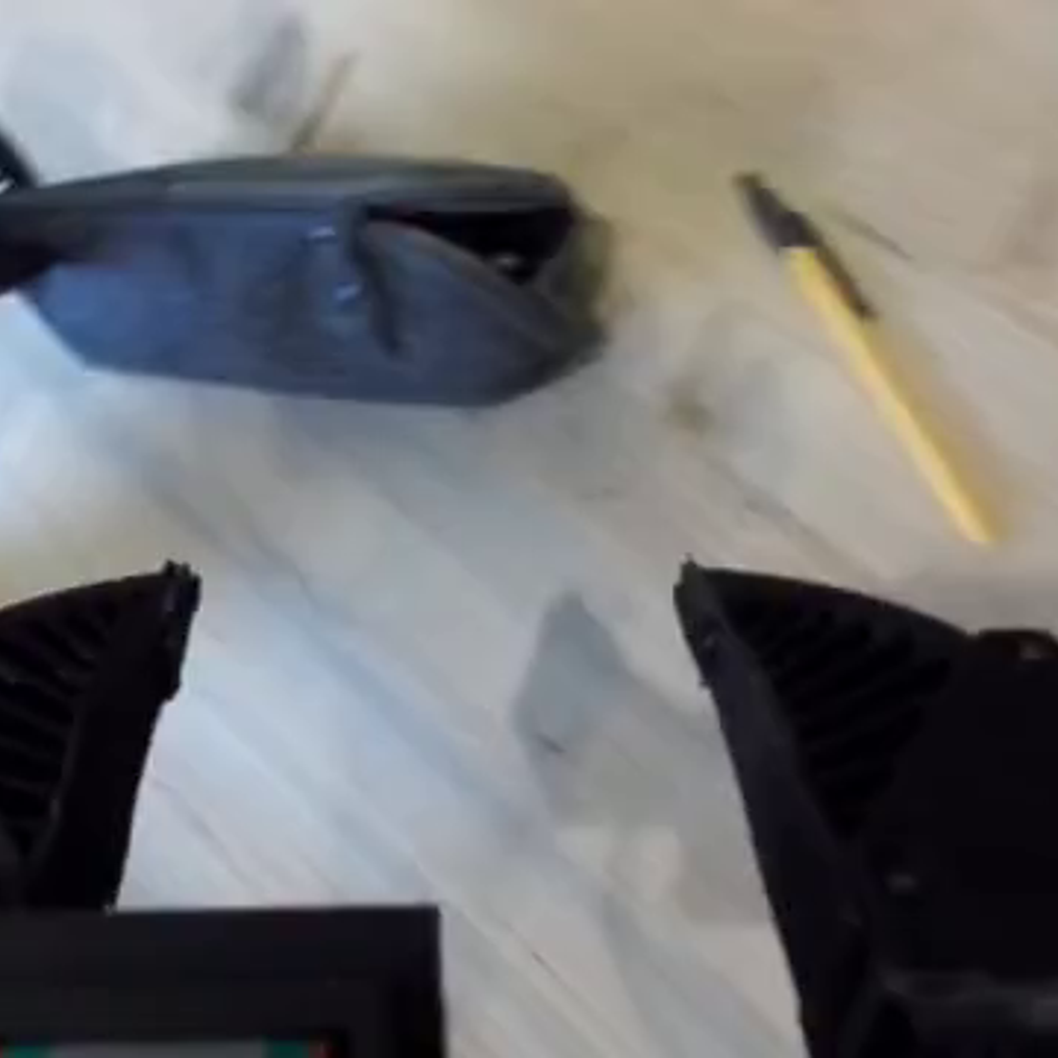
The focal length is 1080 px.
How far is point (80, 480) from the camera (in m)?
0.48
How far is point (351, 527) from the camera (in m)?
0.43
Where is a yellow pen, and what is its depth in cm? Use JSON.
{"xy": [871, 362], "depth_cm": 35.7}
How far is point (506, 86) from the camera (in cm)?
41.8
